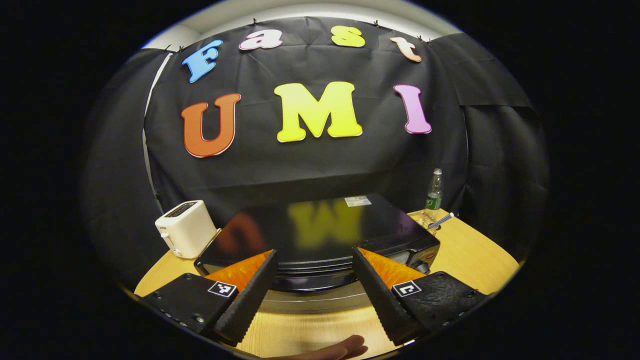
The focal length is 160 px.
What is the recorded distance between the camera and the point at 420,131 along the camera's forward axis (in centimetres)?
59.1

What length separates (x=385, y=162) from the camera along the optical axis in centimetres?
62.3

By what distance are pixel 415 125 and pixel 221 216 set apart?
3.247 feet

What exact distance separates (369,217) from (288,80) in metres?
0.67

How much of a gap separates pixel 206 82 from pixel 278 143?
0.55 m

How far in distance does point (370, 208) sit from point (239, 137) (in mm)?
565

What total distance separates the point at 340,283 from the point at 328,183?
1.682ft

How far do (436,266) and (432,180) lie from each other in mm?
329

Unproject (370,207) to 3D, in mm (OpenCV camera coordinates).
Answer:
(95, 49, 277)

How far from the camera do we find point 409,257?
152mm

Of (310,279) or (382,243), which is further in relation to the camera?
(382,243)

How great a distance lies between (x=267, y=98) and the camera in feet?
1.80

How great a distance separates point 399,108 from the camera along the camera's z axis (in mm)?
575

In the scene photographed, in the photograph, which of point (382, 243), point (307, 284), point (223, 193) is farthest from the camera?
point (223, 193)

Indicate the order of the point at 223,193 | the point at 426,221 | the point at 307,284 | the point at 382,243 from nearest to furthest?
the point at 307,284 < the point at 382,243 < the point at 426,221 < the point at 223,193

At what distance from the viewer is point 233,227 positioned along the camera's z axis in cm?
23.7

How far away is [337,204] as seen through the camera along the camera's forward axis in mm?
302

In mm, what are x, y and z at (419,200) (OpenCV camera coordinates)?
(501, 98, 676)

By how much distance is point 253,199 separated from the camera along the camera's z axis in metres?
0.61

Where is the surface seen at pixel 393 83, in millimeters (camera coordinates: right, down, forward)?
(355, -540, 553)

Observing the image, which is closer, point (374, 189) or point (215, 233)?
point (215, 233)

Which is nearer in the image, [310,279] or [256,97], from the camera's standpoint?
[310,279]

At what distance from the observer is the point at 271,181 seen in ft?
1.99
